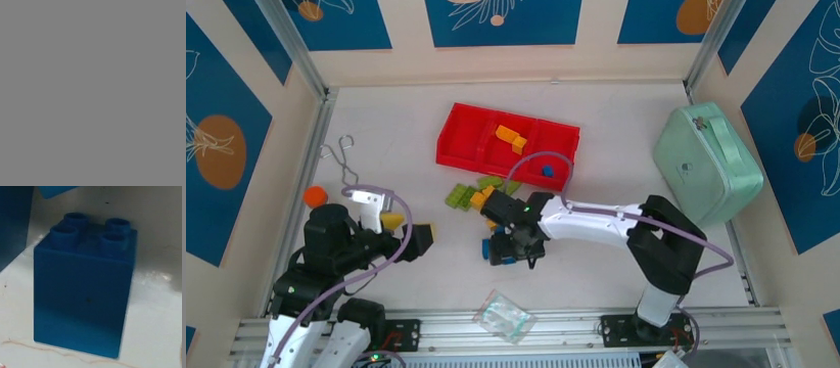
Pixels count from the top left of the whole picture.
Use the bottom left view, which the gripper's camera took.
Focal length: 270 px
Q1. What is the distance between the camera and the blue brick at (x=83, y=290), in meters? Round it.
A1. Approximately 0.09 m.

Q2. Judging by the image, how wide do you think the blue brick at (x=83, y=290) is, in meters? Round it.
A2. I'd put it at 0.03 m.

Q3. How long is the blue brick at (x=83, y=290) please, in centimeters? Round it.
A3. close to 5 cm

